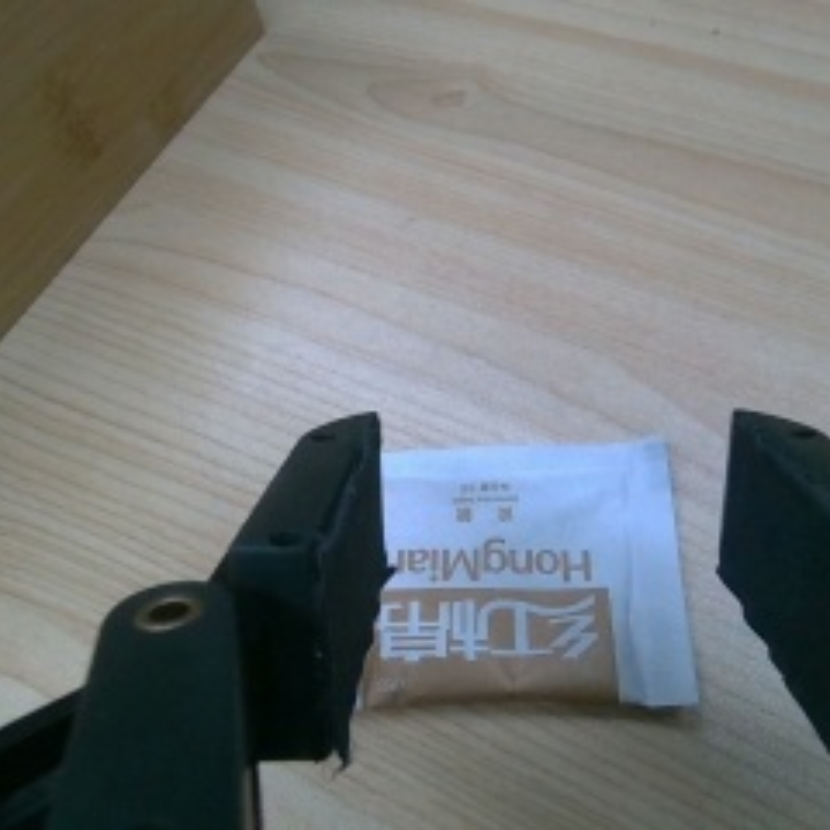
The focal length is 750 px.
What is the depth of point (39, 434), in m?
0.16
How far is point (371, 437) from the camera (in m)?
0.10
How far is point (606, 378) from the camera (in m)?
0.16
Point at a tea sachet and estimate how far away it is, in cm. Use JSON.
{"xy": [530, 579], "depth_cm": 13.8}
